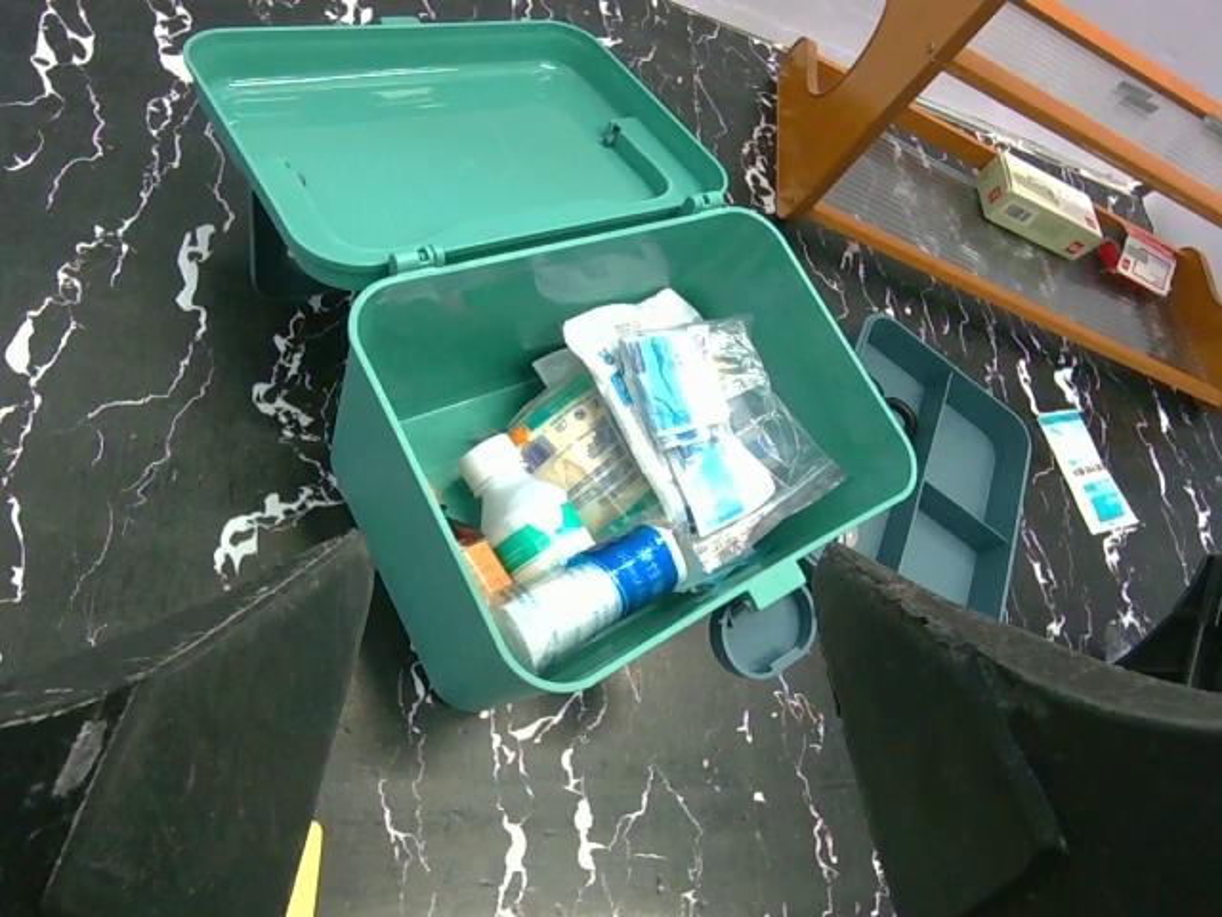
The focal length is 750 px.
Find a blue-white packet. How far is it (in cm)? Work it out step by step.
Pixel: (1085, 469)
Opposite edges: (1053, 410), (1116, 530)
Apparent size = sqrt((1116 - 1053)**2 + (530 - 410)**2) = 136 px
Actual size ~ 10.5 cm
Depth = focal length * actual size / apparent size = 750 * 10.5 / 136 = 57.9 cm
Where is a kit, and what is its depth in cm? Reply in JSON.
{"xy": [411, 478], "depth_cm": 24.6}
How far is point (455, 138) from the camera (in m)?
0.362
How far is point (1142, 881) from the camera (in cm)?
6.2
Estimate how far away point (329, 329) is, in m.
0.382
